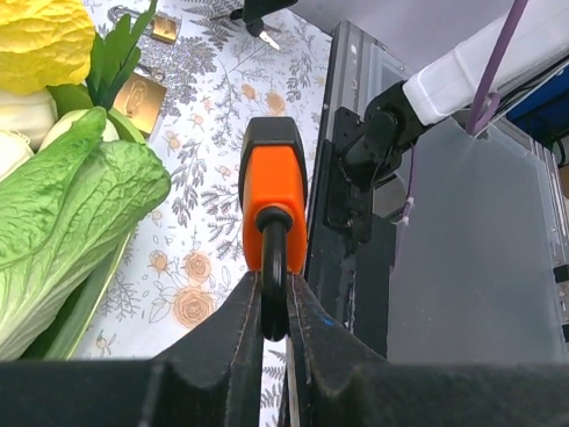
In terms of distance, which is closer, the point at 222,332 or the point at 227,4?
the point at 222,332

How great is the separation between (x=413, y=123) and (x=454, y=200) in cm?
27.3

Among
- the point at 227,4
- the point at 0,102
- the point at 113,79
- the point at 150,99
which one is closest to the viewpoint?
the point at 0,102

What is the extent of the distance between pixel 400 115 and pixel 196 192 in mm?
237

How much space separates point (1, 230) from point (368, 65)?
63.3 cm

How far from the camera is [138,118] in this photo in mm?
462

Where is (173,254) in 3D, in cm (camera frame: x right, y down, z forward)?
(-10.7, 4.0, 43.8)

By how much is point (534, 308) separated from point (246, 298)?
753 millimetres

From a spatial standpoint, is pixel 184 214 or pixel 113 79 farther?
pixel 184 214

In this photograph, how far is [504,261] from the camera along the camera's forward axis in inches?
28.97

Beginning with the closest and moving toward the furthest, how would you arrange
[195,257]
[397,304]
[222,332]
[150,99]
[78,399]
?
[78,399], [222,332], [195,257], [150,99], [397,304]

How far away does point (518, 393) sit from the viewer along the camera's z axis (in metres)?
0.03

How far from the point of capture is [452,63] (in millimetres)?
456

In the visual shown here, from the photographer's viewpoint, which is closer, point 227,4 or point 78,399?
point 78,399

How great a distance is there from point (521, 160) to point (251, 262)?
908 mm

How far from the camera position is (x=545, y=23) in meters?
0.39

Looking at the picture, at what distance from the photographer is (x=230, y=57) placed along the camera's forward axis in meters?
0.59

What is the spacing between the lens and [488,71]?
0.43 meters

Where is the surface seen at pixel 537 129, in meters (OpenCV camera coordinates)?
(1.394, -0.464, 2.526)

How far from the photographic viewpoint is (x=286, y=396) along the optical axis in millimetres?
442

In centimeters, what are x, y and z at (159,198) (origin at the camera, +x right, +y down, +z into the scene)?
(-8.8, -1.0, 32.1)

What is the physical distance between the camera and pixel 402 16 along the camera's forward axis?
0.74 m

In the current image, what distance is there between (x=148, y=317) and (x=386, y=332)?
0.931ft
